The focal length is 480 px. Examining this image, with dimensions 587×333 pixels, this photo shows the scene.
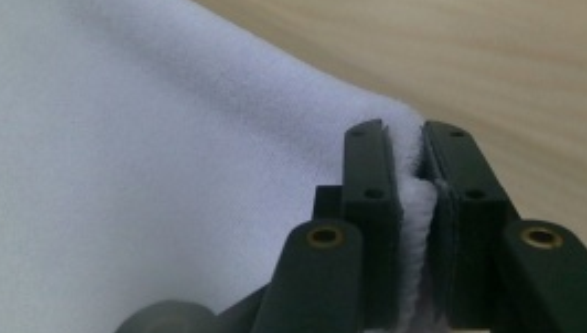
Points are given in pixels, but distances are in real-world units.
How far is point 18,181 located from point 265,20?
0.415 feet

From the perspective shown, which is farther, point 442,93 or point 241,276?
point 442,93

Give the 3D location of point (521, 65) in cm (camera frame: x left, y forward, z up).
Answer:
(-9.2, 18.1, 4.1)

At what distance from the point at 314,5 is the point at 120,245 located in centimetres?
14.0

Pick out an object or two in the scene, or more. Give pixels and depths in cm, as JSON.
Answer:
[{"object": "towel", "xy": [82, 175], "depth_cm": 19.6}]

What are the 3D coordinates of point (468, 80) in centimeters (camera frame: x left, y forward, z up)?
(-7.1, 18.5, 3.5)

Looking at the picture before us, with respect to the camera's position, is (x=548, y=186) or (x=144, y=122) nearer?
(x=548, y=186)

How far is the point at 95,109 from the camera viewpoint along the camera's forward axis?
0.676ft

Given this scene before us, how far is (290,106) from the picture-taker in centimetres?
14.9

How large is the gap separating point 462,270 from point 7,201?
185mm

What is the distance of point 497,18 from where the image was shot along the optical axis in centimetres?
19.7

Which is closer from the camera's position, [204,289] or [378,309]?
[378,309]

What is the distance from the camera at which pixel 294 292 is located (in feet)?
0.20

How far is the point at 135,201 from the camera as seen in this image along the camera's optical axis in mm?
183

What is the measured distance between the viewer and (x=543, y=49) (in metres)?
0.18

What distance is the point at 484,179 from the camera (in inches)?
3.18

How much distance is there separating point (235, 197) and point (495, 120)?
0.326 feet

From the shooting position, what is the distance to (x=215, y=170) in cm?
17.2
